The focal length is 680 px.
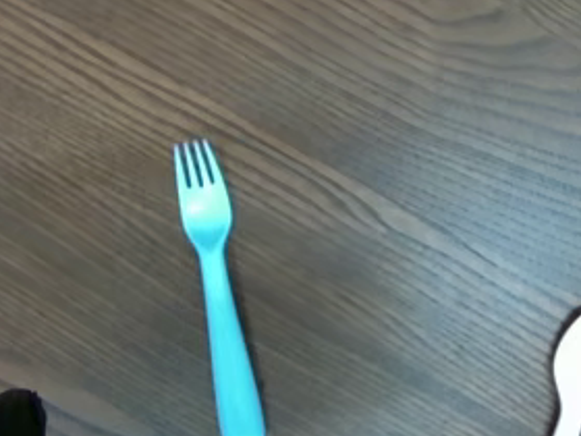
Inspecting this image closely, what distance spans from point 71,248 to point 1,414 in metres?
0.28

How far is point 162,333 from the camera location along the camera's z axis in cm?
36.1

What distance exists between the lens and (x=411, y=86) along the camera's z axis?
35.3 cm

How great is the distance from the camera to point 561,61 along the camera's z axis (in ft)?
1.14

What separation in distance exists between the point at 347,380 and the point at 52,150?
0.20 metres

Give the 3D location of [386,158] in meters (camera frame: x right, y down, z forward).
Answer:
(0.052, -0.031, 0.353)

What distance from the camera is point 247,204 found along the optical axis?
359 mm

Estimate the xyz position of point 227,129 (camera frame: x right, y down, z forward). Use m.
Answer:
(-0.032, -0.047, 0.361)

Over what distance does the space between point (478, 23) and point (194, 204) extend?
179mm

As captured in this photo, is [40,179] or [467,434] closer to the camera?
[467,434]

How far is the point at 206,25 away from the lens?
0.36 m

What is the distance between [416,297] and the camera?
1.148ft

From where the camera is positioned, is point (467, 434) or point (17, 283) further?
point (17, 283)

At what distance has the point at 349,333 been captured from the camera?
35.3 cm

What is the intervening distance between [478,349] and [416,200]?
0.09 m

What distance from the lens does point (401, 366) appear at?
0.35 meters

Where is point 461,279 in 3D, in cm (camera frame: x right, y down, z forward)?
(9.0, 3.2, 34.8)

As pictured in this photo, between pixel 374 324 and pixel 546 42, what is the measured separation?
17.8 centimetres

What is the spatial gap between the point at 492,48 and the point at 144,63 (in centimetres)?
18.6

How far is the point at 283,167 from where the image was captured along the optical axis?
35.8 cm
